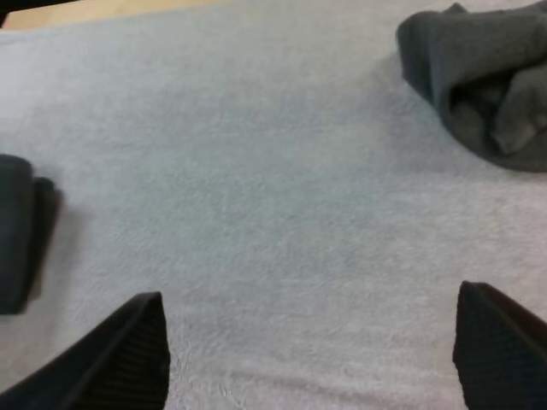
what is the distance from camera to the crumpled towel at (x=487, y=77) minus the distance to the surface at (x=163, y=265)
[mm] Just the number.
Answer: -80
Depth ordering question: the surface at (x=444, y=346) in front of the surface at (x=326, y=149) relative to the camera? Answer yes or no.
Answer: yes
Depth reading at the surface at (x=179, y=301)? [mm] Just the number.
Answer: 481
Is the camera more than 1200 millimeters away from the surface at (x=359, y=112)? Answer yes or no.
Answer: no
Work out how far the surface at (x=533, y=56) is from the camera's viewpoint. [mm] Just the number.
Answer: 417
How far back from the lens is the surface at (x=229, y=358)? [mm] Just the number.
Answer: 439
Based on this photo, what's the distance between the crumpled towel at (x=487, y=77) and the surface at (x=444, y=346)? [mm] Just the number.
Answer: 218
